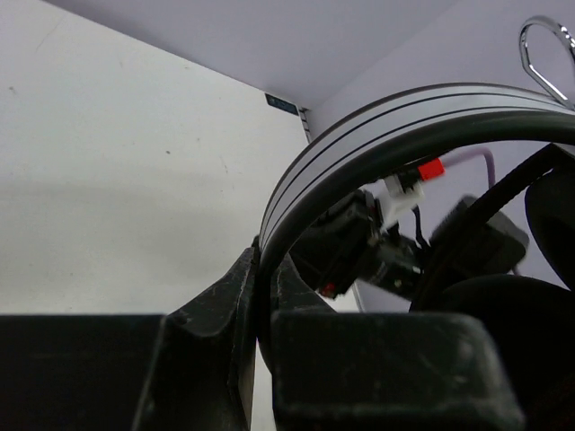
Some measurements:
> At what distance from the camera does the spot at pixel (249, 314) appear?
about 3.7 inches
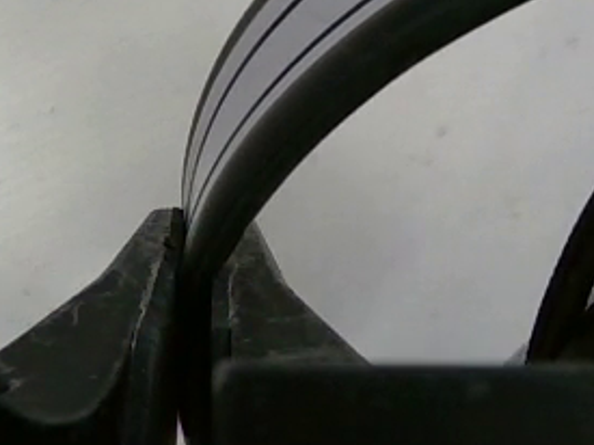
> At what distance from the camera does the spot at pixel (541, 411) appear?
about 1.4 inches
